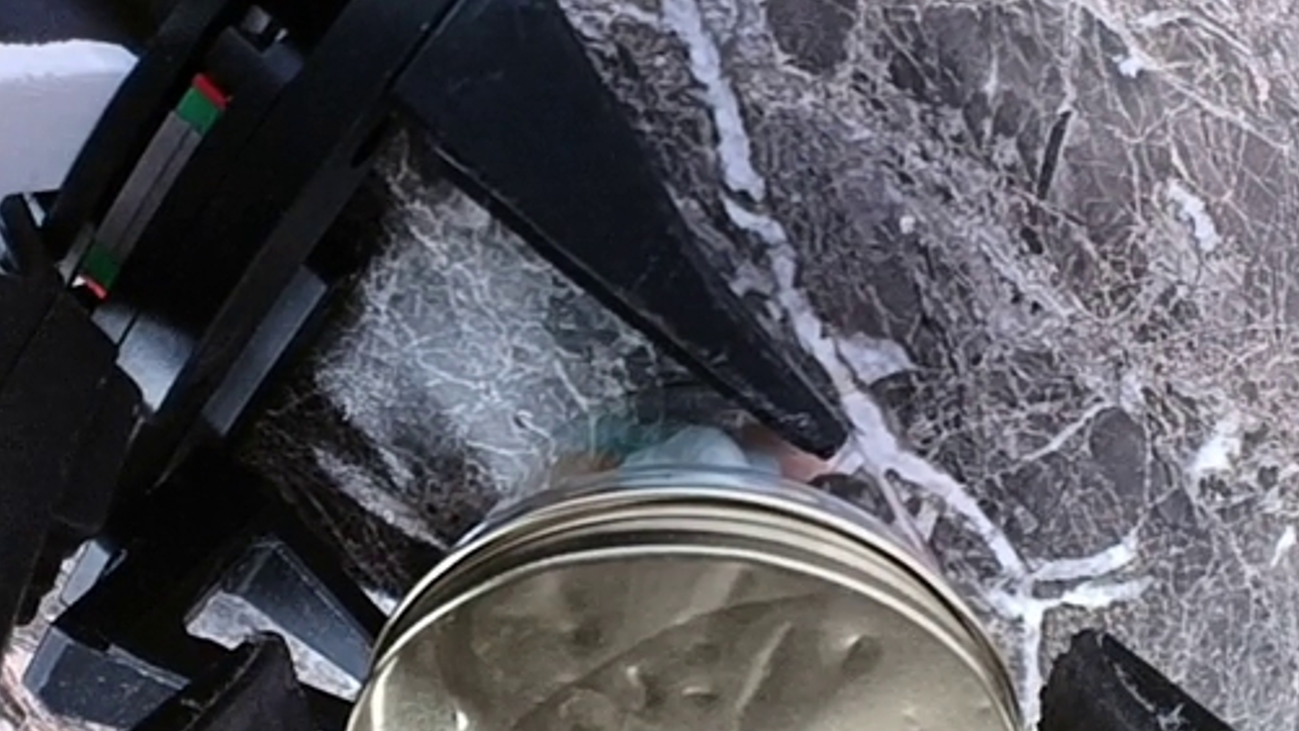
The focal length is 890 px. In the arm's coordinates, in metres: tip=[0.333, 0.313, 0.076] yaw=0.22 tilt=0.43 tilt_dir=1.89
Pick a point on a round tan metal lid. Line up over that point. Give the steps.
Round tan metal lid: pixel (659, 703)
Spot straight below the gripper: (675, 696)
Offset right in the picture ≈ -0.001 m
Offset up in the picture ≈ 0.004 m
Picture right, in the arm's axes = (cos(yaw), sin(yaw)) = (cos(0.22), sin(0.22)) = (0.976, 0.218)
Picture up, in the arm's axes = (-sin(yaw), cos(yaw)) = (-0.218, 0.976)
Move = offset right × picture right + offset up × picture up = -0.001 × (0.976, 0.218) + 0.004 × (-0.218, 0.976) = (-0.002, 0.004) m
New position = tip + move = (0.333, 0.313) + (-0.002, 0.004) = (0.331, 0.317) m
Distance to move = √((-0.002)² + 0.004²) = 0.004 m
Lined up to begin with (within 0.02 m)? 0.004 < 0.02, so yes
